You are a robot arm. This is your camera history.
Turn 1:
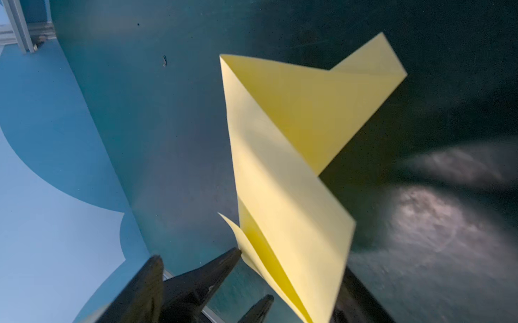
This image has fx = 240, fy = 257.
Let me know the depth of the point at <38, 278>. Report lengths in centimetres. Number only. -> 58.8
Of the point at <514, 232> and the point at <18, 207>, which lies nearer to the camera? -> point at <514, 232>
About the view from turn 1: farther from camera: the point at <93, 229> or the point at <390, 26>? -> point at <93, 229>
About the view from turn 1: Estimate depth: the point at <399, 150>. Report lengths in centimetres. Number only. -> 10.3
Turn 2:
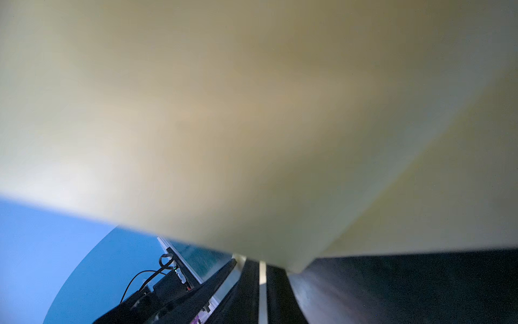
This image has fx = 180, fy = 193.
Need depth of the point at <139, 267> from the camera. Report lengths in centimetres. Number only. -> 65.0
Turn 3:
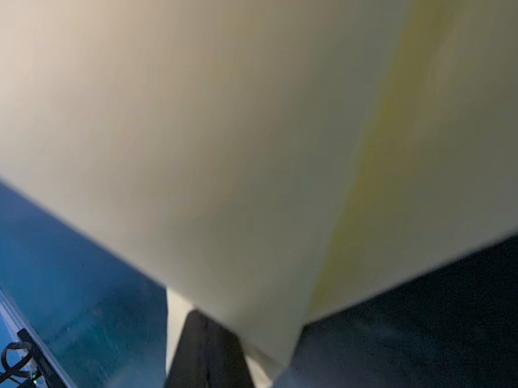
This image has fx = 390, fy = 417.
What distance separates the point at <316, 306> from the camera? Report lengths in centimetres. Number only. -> 8.7
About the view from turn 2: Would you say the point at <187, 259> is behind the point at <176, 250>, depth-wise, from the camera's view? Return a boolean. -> false
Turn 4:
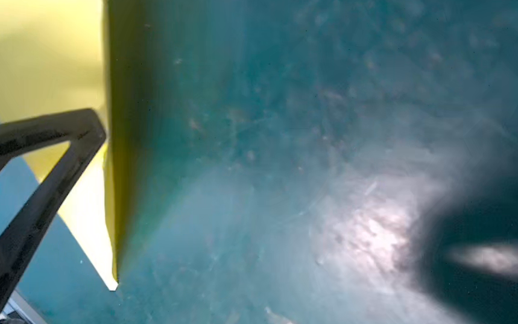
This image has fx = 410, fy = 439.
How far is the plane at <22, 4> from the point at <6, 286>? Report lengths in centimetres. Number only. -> 10.6
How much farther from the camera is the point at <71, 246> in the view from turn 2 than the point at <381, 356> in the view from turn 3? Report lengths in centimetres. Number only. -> 44.9
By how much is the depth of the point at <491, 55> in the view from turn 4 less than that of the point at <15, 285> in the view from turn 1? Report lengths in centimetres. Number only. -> 47.8
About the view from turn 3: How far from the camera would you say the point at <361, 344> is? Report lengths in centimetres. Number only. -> 8.2
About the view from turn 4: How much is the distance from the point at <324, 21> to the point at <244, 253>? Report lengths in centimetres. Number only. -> 8.3
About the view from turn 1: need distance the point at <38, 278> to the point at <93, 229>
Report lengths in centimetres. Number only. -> 15.3
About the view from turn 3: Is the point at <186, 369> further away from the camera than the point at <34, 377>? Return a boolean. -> false
